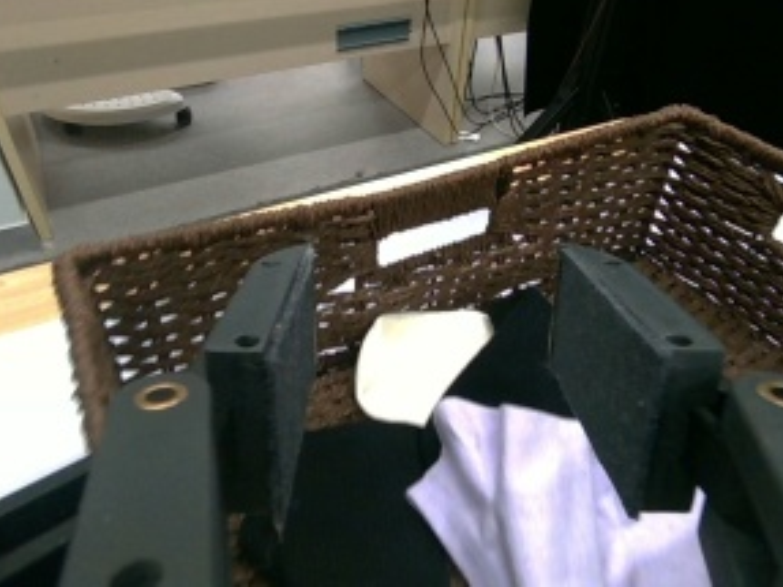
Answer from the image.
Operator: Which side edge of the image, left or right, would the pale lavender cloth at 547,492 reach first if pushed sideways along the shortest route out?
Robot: right
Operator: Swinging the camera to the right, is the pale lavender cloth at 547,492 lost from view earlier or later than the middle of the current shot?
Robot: later
